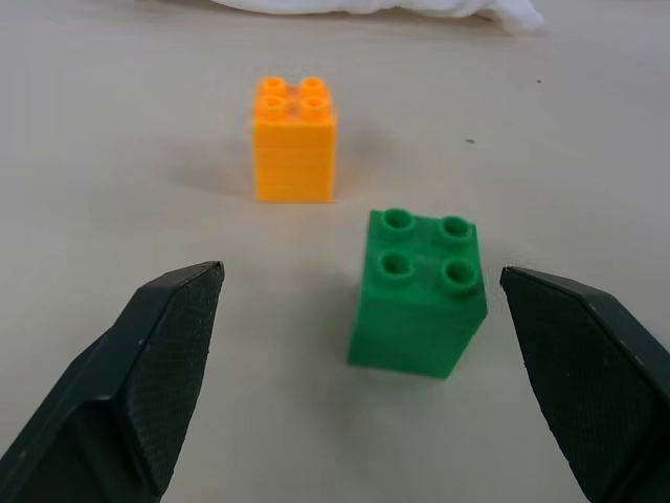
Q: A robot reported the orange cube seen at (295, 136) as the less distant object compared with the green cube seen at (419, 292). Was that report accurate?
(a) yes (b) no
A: b
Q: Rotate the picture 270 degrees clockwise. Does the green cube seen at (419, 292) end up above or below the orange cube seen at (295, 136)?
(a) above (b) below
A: a
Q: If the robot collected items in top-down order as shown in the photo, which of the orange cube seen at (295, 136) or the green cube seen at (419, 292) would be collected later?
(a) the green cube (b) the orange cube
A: a
